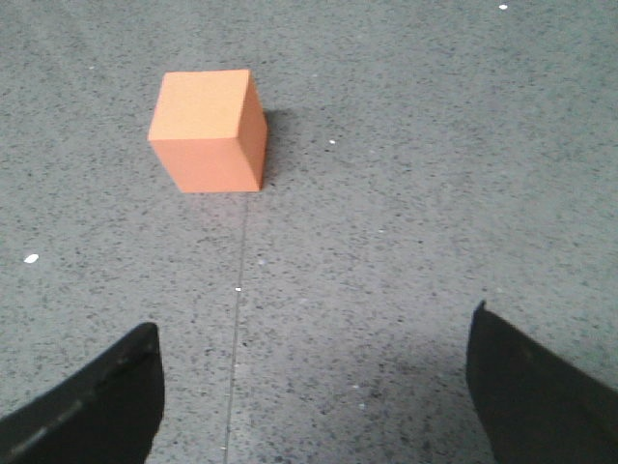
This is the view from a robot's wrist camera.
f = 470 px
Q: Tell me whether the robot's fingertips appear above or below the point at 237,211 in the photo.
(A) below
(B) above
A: (A) below
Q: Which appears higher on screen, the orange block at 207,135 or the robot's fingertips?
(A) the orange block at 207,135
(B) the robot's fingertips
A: (A) the orange block at 207,135
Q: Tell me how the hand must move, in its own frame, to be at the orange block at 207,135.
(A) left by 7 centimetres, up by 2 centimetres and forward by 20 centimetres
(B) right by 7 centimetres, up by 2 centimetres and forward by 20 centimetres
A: (A) left by 7 centimetres, up by 2 centimetres and forward by 20 centimetres
